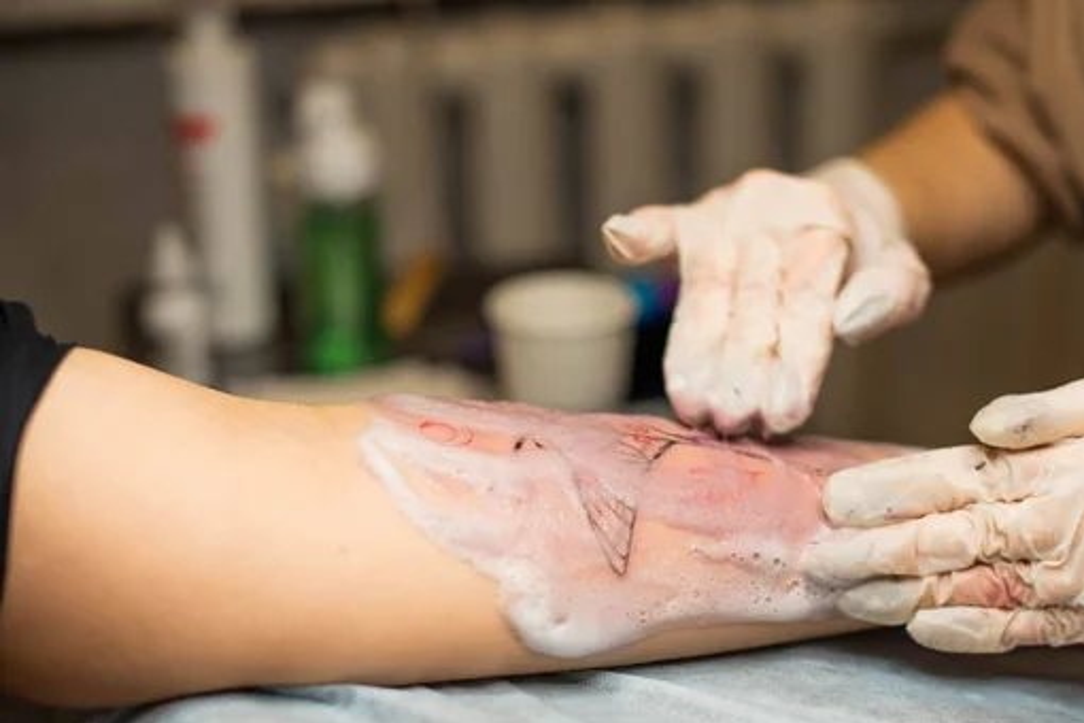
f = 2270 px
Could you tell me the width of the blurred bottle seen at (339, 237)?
0.05m
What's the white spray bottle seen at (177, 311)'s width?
0.04m
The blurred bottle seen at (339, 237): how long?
0.18m
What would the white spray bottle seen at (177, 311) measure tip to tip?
0.09m
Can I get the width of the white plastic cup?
0.08m
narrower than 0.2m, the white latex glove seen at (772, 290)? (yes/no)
yes
